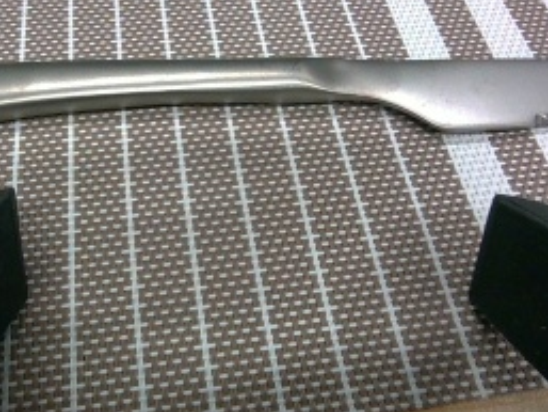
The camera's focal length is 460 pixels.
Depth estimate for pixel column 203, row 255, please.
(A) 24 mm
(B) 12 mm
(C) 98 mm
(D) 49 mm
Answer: (C)
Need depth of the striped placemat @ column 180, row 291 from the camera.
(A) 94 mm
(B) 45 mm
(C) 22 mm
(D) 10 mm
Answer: (A)
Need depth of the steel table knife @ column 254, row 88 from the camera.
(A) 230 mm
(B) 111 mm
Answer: (B)
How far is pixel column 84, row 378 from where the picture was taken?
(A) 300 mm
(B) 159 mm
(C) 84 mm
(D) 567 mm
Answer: (C)
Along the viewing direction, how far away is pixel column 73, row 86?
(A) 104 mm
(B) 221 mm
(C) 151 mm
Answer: (A)
